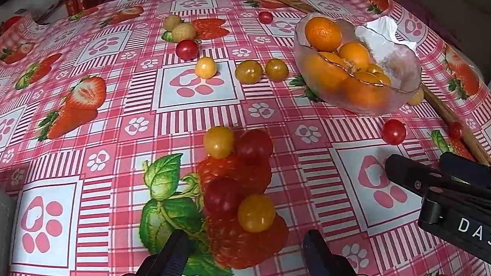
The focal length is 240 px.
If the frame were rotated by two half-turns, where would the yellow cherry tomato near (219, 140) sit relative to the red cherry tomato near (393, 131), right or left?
left

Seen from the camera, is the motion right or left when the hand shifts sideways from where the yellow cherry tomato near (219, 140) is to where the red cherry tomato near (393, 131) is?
right

